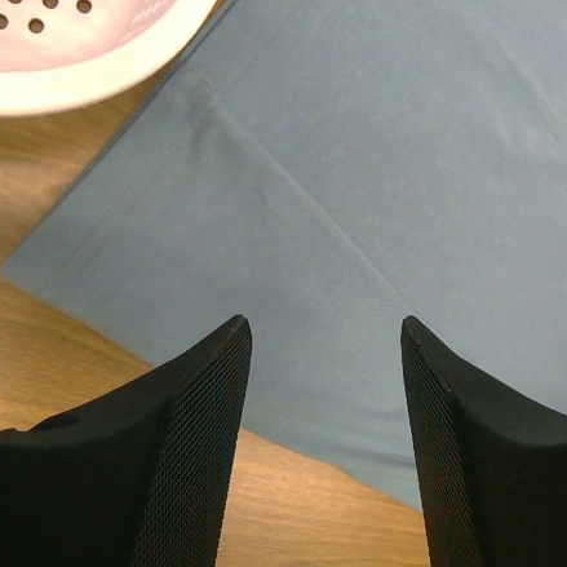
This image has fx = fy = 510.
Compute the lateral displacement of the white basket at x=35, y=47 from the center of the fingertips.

left 12.0 cm

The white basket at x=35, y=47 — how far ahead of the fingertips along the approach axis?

11.8 cm

